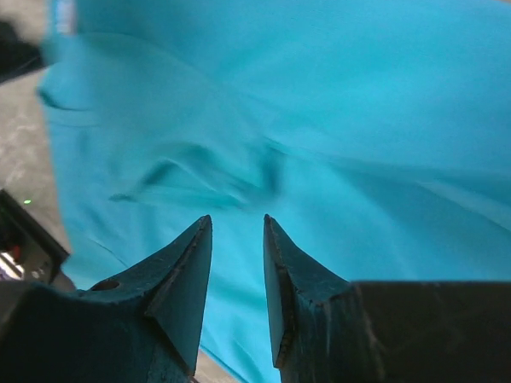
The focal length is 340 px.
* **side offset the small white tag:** left 13.9 centimetres
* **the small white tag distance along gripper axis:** 19.1 centimetres
